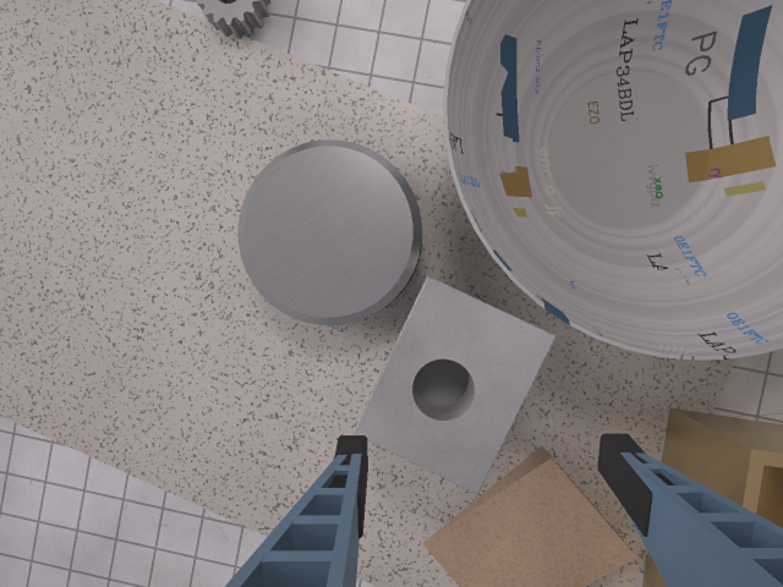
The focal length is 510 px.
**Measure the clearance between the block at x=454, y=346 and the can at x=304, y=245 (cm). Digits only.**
0.6

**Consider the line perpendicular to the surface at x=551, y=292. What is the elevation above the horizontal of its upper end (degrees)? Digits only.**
30

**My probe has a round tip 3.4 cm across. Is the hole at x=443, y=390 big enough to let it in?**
no

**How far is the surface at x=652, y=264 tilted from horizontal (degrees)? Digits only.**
42

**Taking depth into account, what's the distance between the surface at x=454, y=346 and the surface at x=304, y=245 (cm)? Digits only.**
8.8

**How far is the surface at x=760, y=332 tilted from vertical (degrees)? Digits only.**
25

